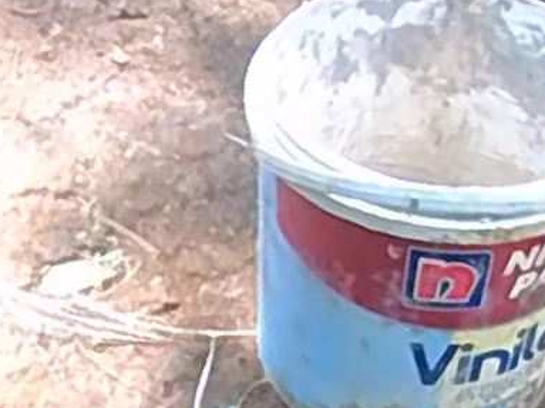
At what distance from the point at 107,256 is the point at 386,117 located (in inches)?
7.65

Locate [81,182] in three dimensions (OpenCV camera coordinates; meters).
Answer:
(-0.126, -0.014, 0.707)

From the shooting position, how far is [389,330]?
0.491 m

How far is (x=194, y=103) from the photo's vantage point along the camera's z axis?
77.3 centimetres

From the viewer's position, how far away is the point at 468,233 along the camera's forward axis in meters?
0.434

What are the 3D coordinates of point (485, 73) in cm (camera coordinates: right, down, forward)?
(12.2, -7.5, 58.9)

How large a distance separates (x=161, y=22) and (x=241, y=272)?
27.9 centimetres

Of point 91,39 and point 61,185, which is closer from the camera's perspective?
point 61,185

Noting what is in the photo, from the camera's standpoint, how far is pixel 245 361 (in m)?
0.600

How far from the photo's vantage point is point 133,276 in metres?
0.647

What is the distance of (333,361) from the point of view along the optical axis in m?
0.528

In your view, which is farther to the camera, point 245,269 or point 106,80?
point 106,80

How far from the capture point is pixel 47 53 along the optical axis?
2.694ft

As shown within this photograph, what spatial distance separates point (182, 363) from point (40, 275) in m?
0.109

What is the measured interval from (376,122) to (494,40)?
0.288 feet

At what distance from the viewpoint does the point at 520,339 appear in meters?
0.504

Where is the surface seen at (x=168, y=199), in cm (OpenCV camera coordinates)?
(-6.8, -0.3, 70.1)

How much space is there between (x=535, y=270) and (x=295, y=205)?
11.4 cm

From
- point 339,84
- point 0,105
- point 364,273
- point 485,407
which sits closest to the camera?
point 364,273

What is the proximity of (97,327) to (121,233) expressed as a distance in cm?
8.1

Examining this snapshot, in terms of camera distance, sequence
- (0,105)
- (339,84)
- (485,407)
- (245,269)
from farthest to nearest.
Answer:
(0,105), (245,269), (339,84), (485,407)

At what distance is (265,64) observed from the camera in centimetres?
51.1

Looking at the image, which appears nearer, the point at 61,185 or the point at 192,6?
the point at 61,185
